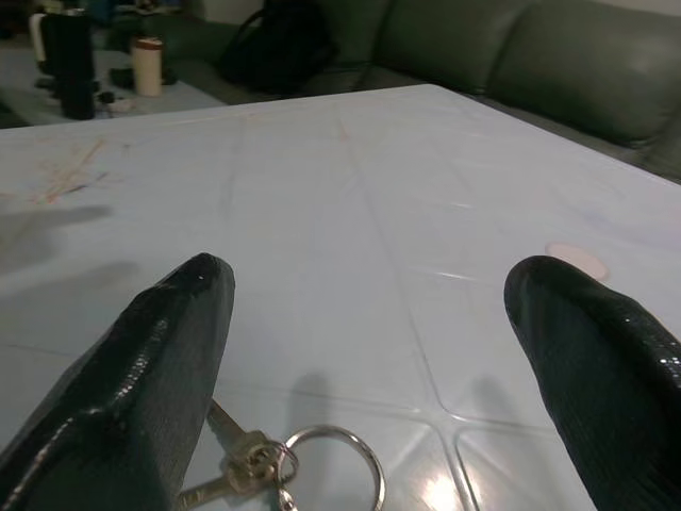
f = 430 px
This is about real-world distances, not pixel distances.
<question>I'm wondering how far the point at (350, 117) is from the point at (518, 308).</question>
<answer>My estimate is 0.458 metres.</answer>
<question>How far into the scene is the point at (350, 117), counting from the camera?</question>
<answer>Approximately 0.522 metres.</answer>
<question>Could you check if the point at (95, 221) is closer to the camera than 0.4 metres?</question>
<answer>Yes</answer>
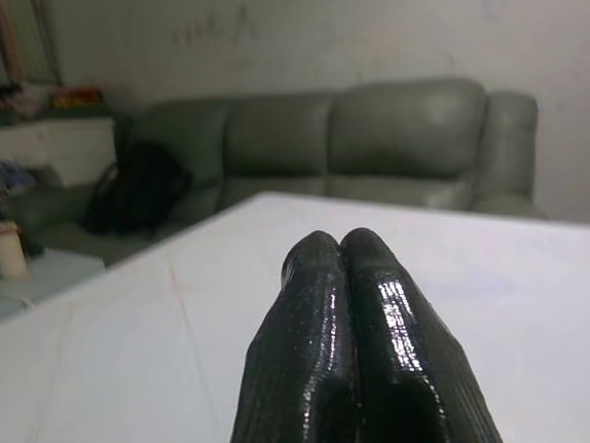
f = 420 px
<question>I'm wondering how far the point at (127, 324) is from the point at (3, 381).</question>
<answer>My estimate is 0.099 metres.</answer>
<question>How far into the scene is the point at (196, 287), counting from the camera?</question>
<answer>Approximately 0.457 metres.</answer>
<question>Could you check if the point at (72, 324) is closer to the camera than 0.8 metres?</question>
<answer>Yes</answer>
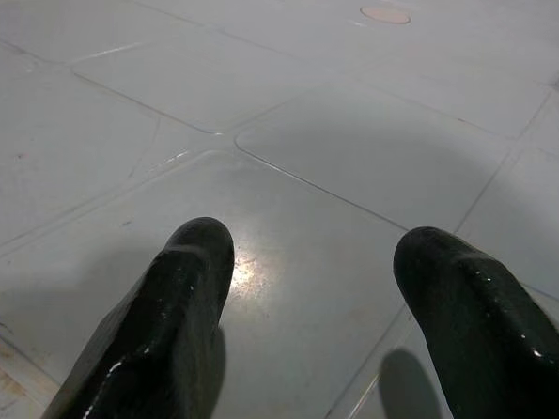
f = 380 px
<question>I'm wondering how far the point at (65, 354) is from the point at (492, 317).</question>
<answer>My estimate is 0.101 metres.</answer>
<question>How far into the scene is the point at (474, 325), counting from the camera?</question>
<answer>Approximately 0.068 metres.</answer>
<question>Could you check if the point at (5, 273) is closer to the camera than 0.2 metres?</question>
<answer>Yes</answer>
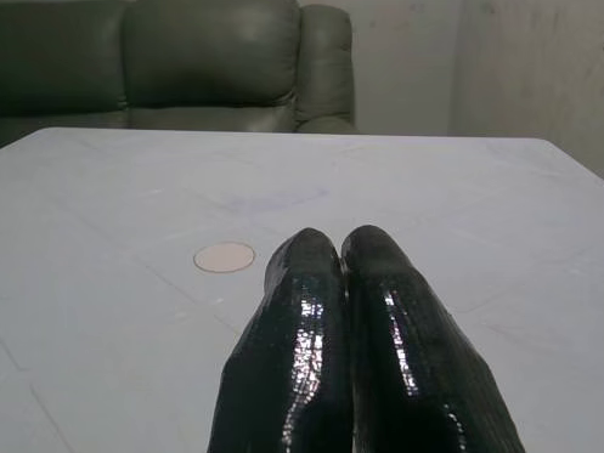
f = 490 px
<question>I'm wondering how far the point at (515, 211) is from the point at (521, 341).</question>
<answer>My estimate is 0.208 metres.</answer>
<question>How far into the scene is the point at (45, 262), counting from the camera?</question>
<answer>Approximately 0.378 metres.</answer>
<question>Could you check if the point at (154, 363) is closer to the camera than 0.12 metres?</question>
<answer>No</answer>
